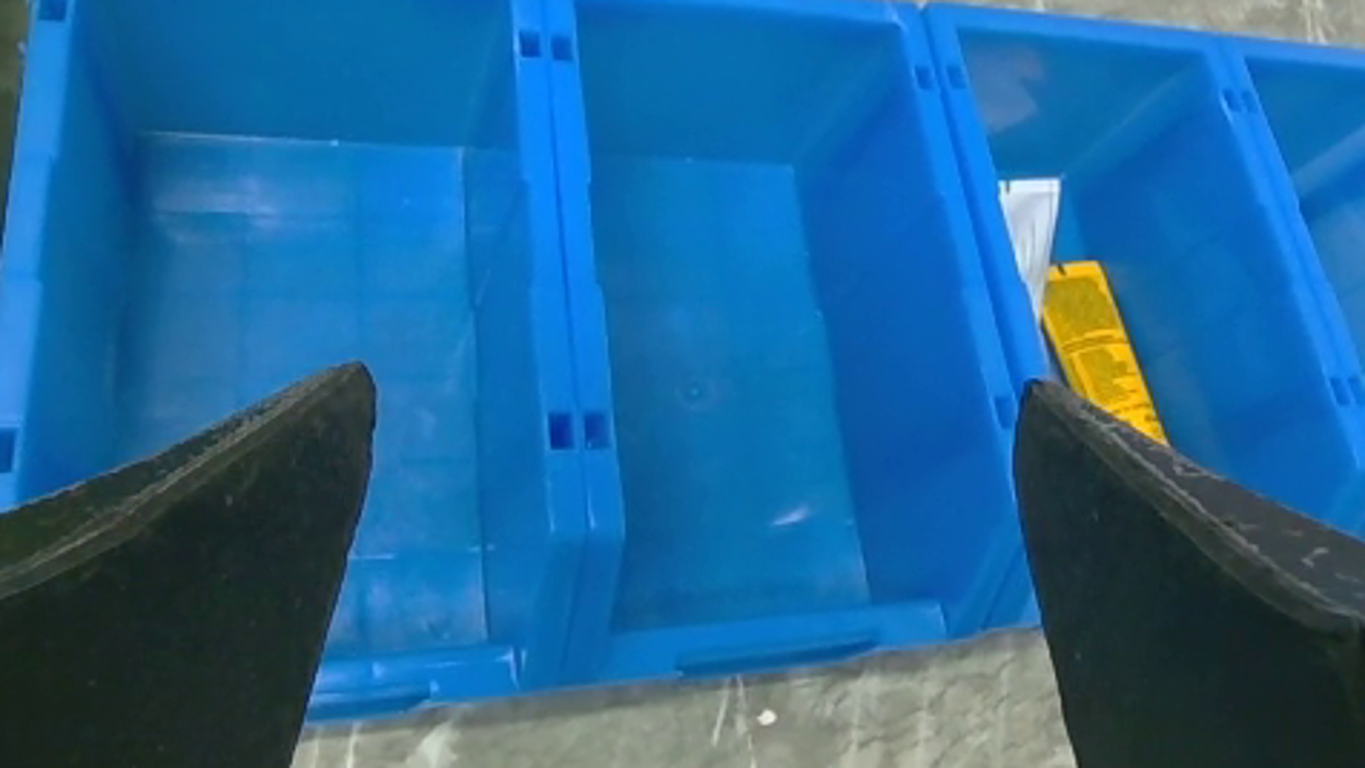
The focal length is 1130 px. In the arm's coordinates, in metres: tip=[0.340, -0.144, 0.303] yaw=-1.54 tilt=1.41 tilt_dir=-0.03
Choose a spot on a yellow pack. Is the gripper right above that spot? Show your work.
Yellow pack: at (1102, 348)
Going straight down, the gripper lands at: (451, 674)
Error right in the image ≈ 0.281 m
Error up in the image ≈ 0.168 m
Image right, in the arm's axes = (cos(yaw), sin(yaw)) = (cos(-1.54), sin(-1.54)) = (0.031, -1.000)
Image up, in the arm's axes = (-sin(yaw), cos(yaw)) = (1.000, 0.031)
Move = error right × image right + error up × image up = 0.281 × (0.031, -1.000) + 0.168 × (1.000, 0.031) = (0.177, -0.276) m
Goal = tip + move = (0.340, -0.144) + (0.177, -0.276) = (0.517, -0.420) m
Distance to move = √(0.177² + (-0.276)²) = 0.328 m
Lined up (within 0.02 m)? 0.328 ≥ 0.02, so no
